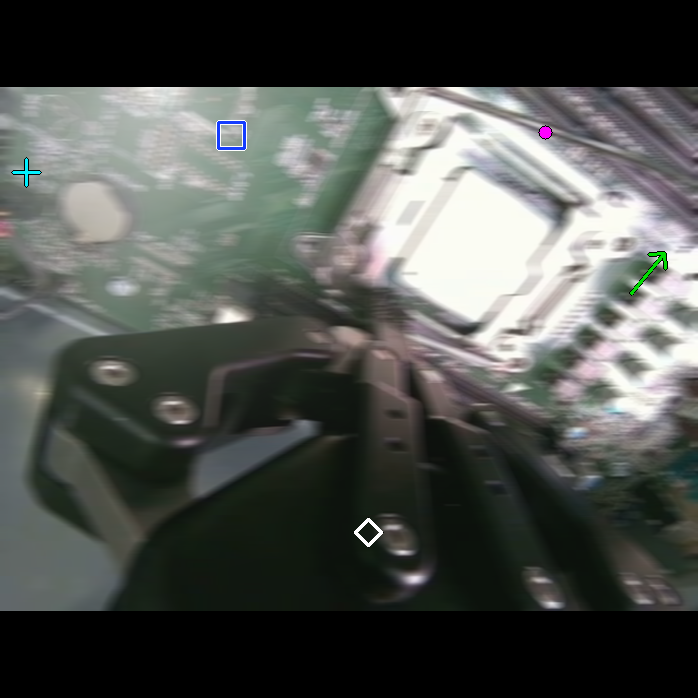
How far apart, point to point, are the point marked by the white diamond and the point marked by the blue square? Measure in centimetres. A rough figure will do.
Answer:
12 centimeters
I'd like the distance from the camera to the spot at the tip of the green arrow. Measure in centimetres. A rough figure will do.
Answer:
15 centimeters
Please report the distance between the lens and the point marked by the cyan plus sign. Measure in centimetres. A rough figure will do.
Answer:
14 centimeters
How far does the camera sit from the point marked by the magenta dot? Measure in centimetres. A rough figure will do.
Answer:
13 centimeters
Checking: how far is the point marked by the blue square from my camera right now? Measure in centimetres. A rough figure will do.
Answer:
13 centimeters
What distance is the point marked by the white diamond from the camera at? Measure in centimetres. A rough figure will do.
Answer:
6 centimeters
